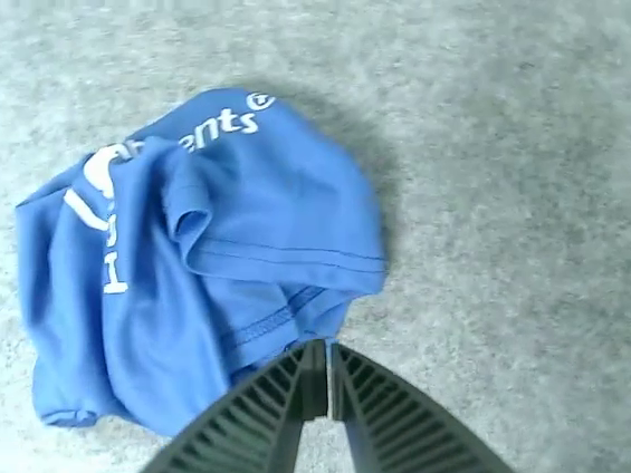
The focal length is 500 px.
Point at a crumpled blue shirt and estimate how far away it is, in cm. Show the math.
Position in the image: (200, 256)
Endpoints: (37, 352), (352, 159)
Size in pixels = √((352 - 37)² + (352 - 159)²) = 369 px
True size ≈ 17.8 cm
Depth = focal length × true size / size in pixels = 500 × 17.8 / 369 = 24.1 cm
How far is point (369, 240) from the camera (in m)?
0.23
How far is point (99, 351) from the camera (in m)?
0.24
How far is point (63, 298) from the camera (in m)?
0.24
